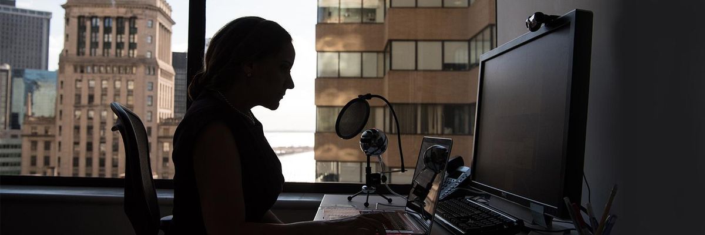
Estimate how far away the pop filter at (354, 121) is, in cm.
177.6
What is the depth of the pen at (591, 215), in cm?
80.3
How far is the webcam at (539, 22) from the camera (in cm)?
107.2
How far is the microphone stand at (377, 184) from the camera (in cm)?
175.3
